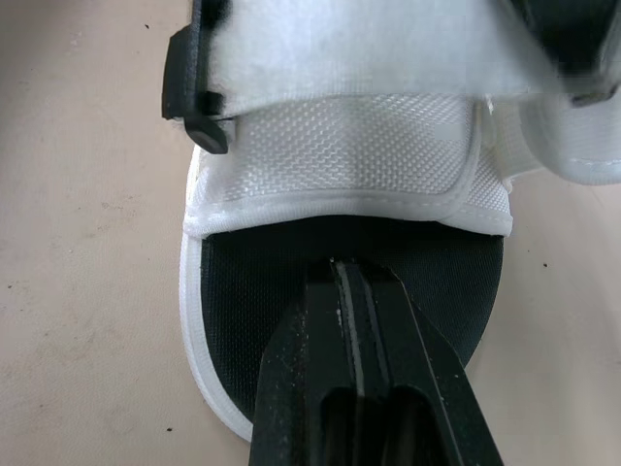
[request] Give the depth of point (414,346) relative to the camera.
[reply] 61 millimetres, roughly.
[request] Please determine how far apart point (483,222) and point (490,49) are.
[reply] Estimated: 61 millimetres.
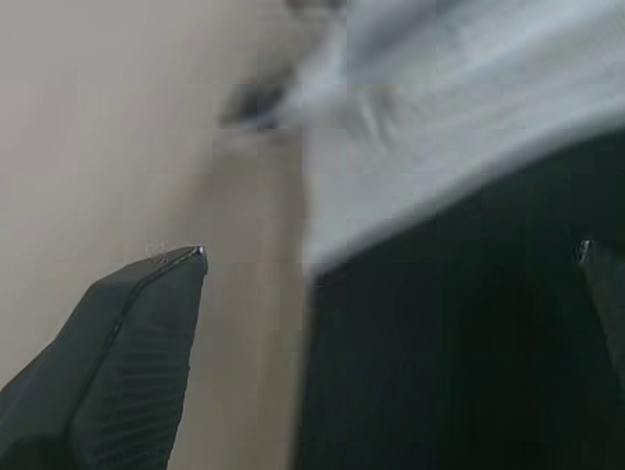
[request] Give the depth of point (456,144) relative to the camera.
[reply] 105 millimetres, roughly.
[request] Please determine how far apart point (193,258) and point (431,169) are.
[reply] Estimated: 47 millimetres.
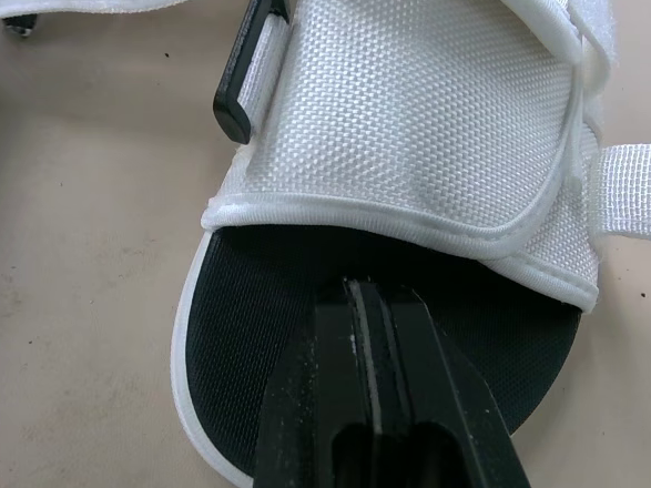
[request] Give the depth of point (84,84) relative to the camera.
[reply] 125 millimetres, roughly.
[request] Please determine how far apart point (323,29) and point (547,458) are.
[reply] Estimated: 114 millimetres.
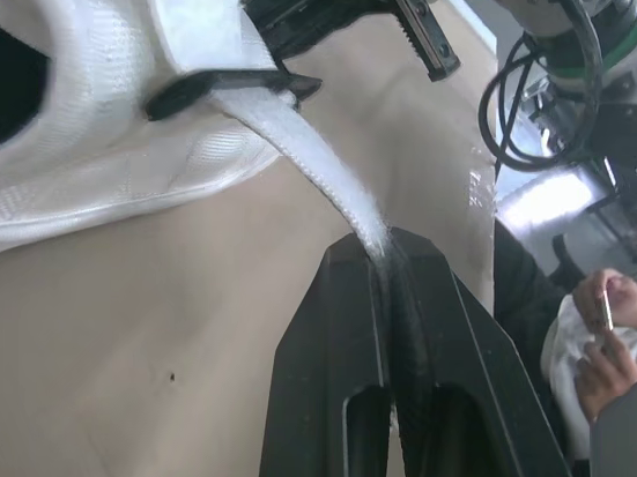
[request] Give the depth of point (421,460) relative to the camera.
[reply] 64 millimetres, roughly.
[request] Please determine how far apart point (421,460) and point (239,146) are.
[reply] Estimated: 111 millimetres.
